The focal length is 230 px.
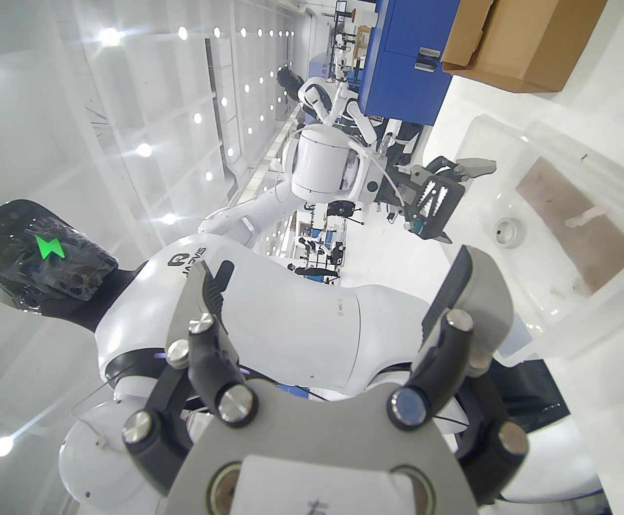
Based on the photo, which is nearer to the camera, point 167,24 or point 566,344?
point 566,344

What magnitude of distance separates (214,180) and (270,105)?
2.926 metres

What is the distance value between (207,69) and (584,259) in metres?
5.745

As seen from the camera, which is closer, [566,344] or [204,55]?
[566,344]

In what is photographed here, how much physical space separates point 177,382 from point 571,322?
401mm

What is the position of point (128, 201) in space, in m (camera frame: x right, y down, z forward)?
(-2.866, -0.670, 3.245)

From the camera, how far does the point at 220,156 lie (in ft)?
16.273

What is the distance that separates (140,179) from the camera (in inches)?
133.11

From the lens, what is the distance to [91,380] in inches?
105.02

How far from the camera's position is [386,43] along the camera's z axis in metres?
1.099

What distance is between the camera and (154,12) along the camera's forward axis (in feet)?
9.659

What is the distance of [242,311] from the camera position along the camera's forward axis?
39.8cm

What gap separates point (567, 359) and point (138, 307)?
591 millimetres

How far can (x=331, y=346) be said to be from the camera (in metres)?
0.430

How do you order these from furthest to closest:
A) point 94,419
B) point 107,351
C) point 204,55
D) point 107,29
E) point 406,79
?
point 204,55, point 107,29, point 406,79, point 107,351, point 94,419

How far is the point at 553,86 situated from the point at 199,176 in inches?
204.60

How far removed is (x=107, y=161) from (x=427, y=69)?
3708 millimetres

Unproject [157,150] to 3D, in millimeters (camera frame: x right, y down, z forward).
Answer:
(-2651, -1548, 3566)

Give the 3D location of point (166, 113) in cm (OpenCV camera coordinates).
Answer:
(-253.2, -216.1, 357.1)

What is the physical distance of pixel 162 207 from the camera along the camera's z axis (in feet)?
12.653

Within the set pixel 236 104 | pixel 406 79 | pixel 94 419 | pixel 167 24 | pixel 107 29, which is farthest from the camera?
pixel 236 104

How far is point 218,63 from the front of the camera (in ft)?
14.286
